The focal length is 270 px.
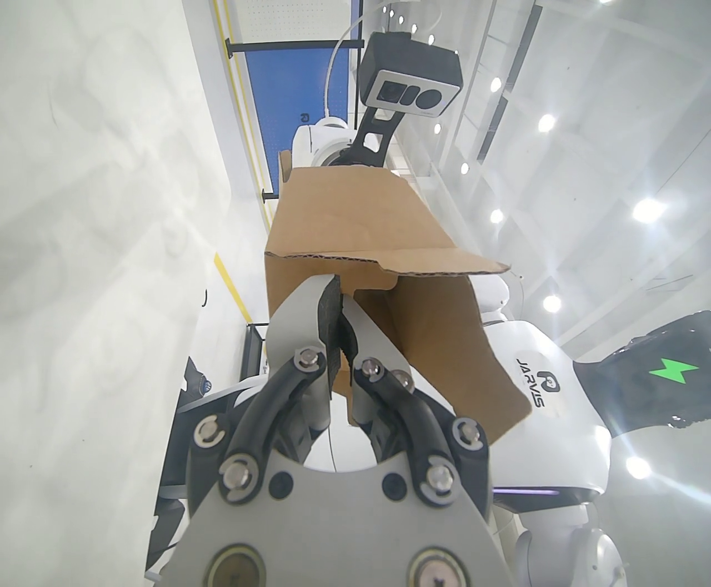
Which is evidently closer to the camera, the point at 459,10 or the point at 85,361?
the point at 85,361

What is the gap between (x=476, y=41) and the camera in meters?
4.031

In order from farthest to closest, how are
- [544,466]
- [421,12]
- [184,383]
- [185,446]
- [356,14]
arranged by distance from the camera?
[421,12], [356,14], [184,383], [185,446], [544,466]

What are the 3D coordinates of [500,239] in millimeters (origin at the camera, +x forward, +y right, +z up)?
(4433, 2721, 996)

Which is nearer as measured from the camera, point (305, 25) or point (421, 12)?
point (305, 25)

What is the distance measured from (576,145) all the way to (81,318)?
4830 mm

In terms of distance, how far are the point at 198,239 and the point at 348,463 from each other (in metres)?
0.441

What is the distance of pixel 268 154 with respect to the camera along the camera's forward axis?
2.915 metres

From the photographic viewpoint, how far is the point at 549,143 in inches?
137.42

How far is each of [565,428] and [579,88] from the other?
15.438 ft

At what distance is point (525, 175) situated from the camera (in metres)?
3.891

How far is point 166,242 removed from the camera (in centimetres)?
33.2

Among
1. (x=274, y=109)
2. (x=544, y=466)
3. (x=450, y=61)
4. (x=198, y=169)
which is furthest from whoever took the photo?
(x=274, y=109)

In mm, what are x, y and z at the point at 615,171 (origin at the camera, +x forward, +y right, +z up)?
(2869, 3249, 1499)

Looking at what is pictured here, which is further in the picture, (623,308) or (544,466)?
(623,308)

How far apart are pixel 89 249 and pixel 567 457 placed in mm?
585

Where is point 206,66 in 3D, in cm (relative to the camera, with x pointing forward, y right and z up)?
(187.7, -99.7, 173.6)

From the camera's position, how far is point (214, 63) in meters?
2.023

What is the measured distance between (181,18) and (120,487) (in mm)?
594

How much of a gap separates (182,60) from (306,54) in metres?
2.534

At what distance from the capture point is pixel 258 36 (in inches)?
82.21

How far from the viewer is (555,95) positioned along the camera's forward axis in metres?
3.279

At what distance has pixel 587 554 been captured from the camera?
293mm
